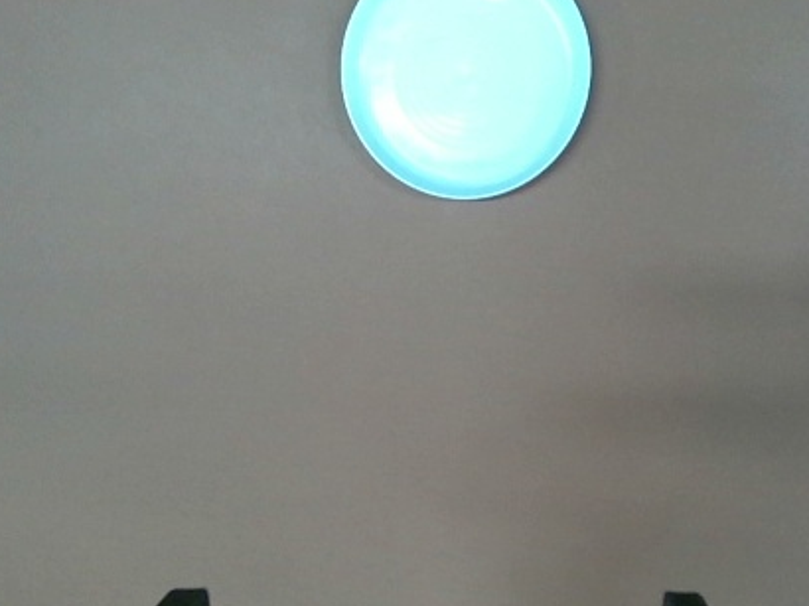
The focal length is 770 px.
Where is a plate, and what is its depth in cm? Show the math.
Location: (466, 50)
Opposite edges: (342, 68), (590, 68)
Size in the image = 590 - 342 = 248 px
Actual size ~ 18.5 cm
Distance from the camera = focal length * actual size / size in the image = 770 * 18.5 / 248 = 57.4 cm
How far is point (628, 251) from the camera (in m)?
0.600
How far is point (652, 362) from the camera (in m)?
0.617
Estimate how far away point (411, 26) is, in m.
0.570
